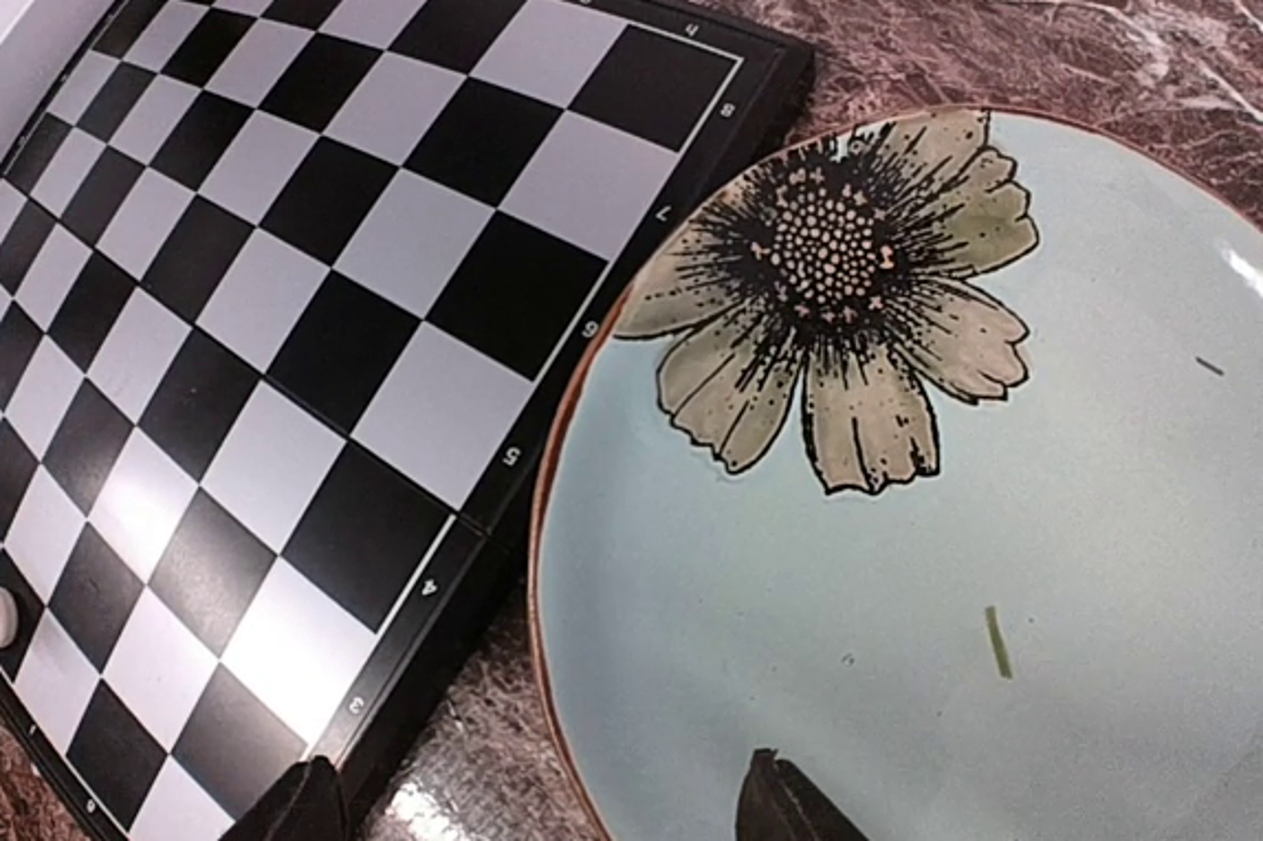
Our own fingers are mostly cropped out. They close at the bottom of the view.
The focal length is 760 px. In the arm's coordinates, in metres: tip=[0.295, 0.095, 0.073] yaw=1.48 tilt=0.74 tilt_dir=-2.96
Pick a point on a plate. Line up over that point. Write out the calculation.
Plate: at (898, 507)
Spot straight below the gripper: (599, 750)
Gap right in the picture ≈ 0.062 m
Gap up in the picture ≈ 0.045 m
Picture right, in the arm's axes = (cos(yaw), sin(yaw)) = (cos(1.48), sin(1.48)) = (0.091, 0.996)
Picture up, in the arm's axes = (-sin(yaw), cos(yaw)) = (-0.996, 0.091)
Move = gap right × picture right + gap up × picture up = 0.062 × (0.091, 0.996) + 0.045 × (-0.996, 0.091) = (-0.039, 0.066) m
Target = tip + move = (0.295, 0.095) + (-0.039, 0.066) = (0.256, 0.161) m
Distance to move = √((-0.039)² + 0.066²) = 0.077 m
Lined up already (within 0.02 m)? 0.077 ≥ 0.02, so no
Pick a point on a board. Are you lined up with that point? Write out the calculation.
Board: at (273, 296)
Spot straight below the gripper: (599, 750)
Gap right in the picture ≈ -0.083 m
Gap up in the picture ≈ 0.106 m
Picture right, in the arm's axes = (cos(yaw), sin(yaw)) = (cos(1.48), sin(1.48)) = (0.091, 0.996)
Picture up, in the arm's axes = (-sin(yaw), cos(yaw)) = (-0.996, 0.091)
Move = gap right × picture right + gap up × picture up = -0.083 × (0.091, 0.996) + 0.106 × (-0.996, 0.091) = (-0.113, -0.073) m
Target = tip + move = (0.295, 0.095) + (-0.113, -0.073) = (0.182, 0.022) m
Distance to move = √((-0.113)² + (-0.073)²) = 0.135 m
Lined up (within 0.02 m)? 0.135 ≥ 0.02, so no
